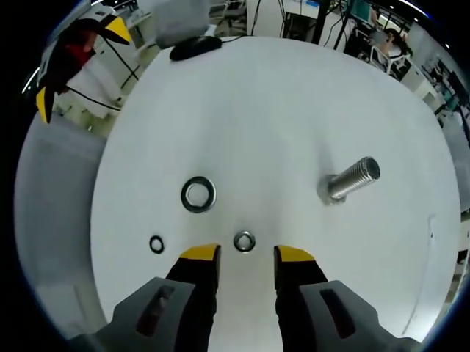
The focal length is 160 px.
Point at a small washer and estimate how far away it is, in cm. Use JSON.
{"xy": [244, 240], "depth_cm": 12.9}
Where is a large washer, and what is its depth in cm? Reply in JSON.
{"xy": [198, 193], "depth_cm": 14.3}
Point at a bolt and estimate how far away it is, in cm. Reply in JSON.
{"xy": [351, 180], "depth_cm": 9.4}
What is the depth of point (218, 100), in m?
0.18
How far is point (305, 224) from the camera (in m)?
0.13
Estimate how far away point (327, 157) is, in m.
0.15
